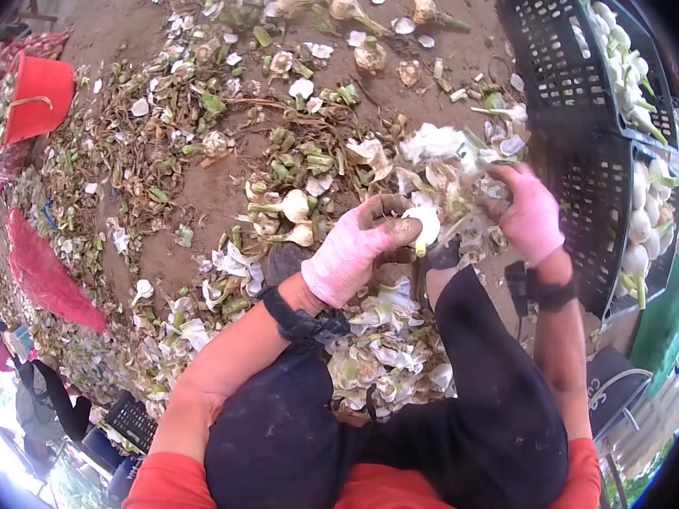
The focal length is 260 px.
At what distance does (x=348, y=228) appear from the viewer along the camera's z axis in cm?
25.0

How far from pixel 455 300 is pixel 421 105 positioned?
31.1 centimetres

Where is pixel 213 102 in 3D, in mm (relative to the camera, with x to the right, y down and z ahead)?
(-215, -267, 358)

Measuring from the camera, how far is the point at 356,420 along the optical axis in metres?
0.389

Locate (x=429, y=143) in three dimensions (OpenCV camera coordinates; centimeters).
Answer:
(10.5, -12.6, 26.9)

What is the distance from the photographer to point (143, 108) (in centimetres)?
33.7

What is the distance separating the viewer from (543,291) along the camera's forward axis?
233 millimetres

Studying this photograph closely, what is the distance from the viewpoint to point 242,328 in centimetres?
24.4

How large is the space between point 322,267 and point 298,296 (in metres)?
0.038

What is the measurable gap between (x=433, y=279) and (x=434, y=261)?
0.122 feet

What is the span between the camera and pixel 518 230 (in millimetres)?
241

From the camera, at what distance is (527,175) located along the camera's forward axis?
9.33 inches

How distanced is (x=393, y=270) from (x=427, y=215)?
25.4 cm

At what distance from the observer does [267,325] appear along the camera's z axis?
24.5cm

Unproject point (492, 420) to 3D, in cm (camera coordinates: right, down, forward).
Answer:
(14.4, 15.3, 17.5)

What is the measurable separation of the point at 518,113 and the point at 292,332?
0.498 meters

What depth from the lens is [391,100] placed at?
0.367m

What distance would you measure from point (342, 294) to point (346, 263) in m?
0.038
